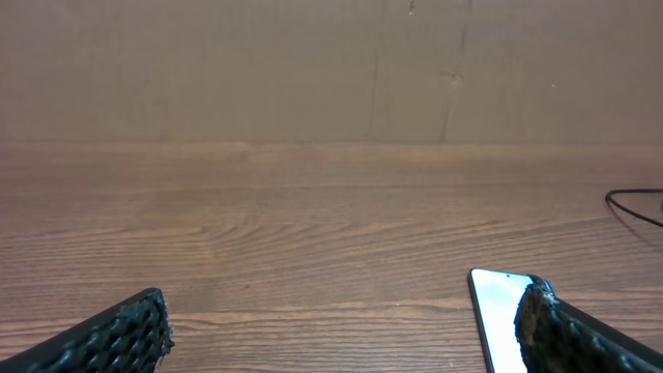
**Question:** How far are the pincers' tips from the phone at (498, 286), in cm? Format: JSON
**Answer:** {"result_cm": 28.4}

